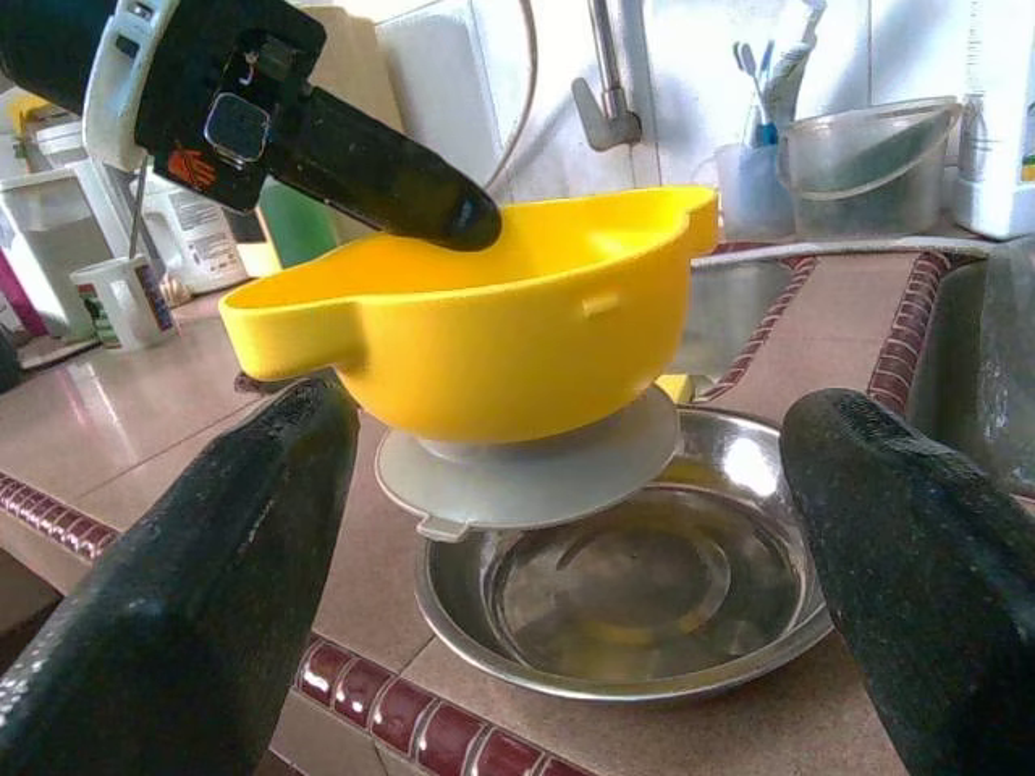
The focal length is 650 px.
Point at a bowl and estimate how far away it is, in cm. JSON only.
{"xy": [519, 340], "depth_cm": 14.0}
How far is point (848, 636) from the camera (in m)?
0.080
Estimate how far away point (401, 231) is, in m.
0.212
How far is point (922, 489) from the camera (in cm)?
6.7
